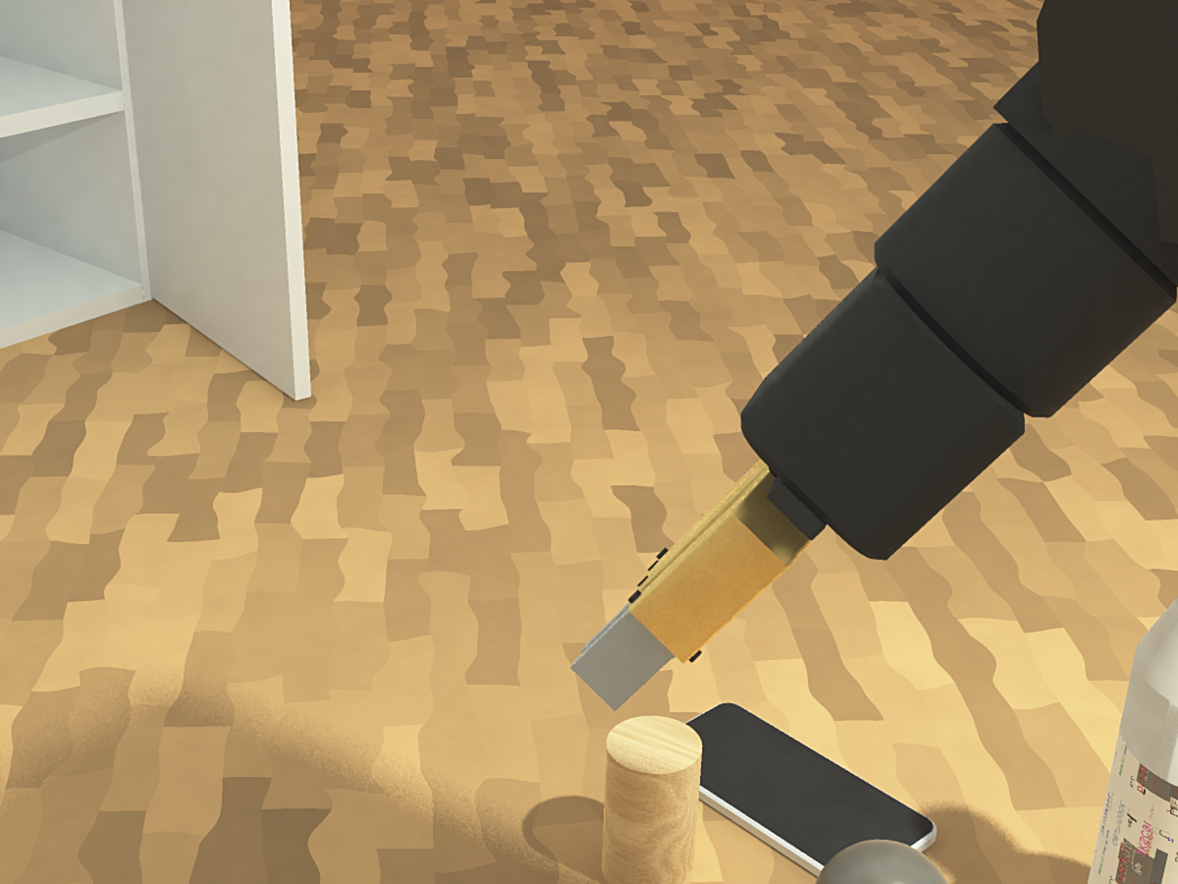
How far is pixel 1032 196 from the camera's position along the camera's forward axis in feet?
1.420

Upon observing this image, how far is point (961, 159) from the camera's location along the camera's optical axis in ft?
1.506

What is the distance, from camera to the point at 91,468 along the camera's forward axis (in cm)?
120.6

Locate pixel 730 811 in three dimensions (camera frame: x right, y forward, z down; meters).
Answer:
(0.075, 0.859, 0.194)

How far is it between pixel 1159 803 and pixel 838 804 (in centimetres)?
22.7

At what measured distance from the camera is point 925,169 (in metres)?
1.951

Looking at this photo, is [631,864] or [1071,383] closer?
[1071,383]

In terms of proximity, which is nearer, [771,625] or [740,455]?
[771,625]

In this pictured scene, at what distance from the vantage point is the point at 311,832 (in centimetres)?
84.6

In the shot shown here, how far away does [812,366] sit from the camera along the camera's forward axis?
447mm

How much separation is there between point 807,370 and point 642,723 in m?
0.395

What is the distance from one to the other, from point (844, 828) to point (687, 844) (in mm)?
95

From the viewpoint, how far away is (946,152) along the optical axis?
2.018 metres

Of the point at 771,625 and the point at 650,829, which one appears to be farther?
the point at 771,625

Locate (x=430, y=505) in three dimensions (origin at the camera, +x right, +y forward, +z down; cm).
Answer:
(-11.3, 116.7, 4.5)

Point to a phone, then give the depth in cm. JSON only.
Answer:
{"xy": [794, 792], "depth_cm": 87.2}

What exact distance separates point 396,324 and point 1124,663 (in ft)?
2.385

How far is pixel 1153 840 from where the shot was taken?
0.672 metres
